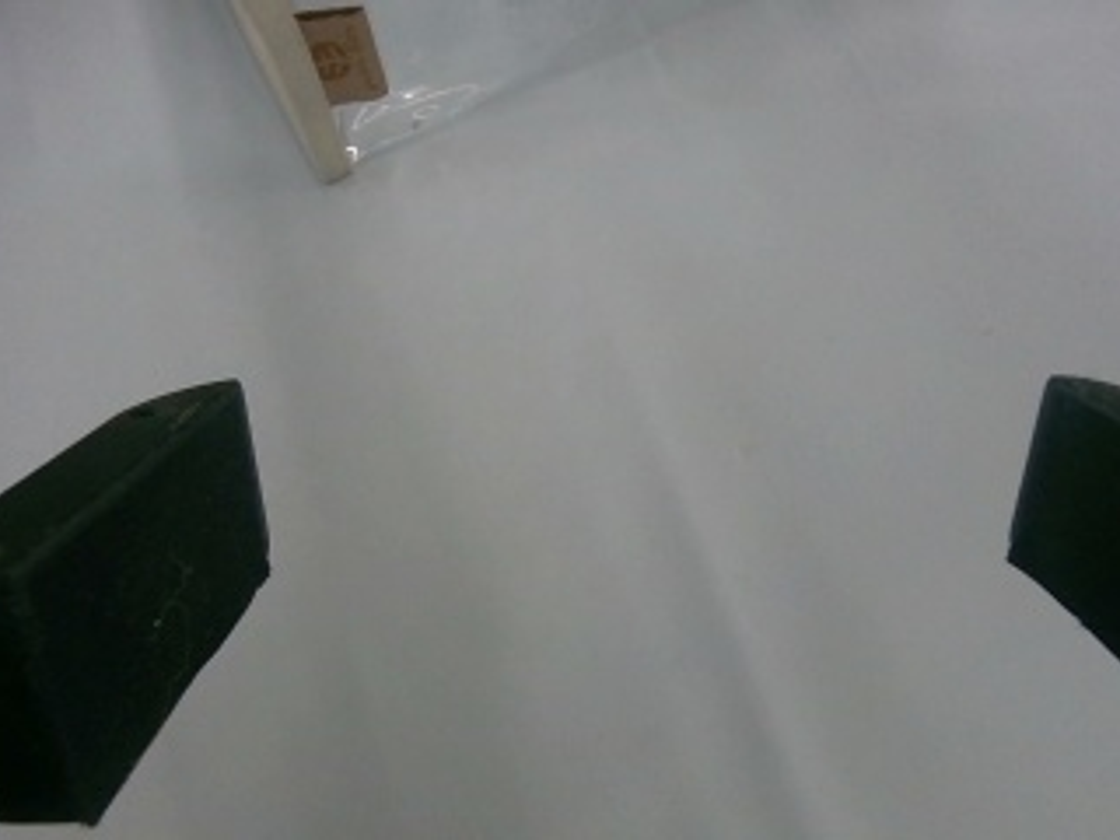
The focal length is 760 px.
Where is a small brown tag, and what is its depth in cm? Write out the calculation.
Position in the image: (365, 82)
Edges: (316, 63), (376, 43)
Size in the image = sqrt((376 - 316)^2 + (63 - 43)^2) = 63 px
Physical size: about 1.7 cm
Depth = focal length * physical size / size in the image = 760 * 1.7 / 63 = 20.5 cm
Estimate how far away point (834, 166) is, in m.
0.237
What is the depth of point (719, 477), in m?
0.213
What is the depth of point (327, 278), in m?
0.234
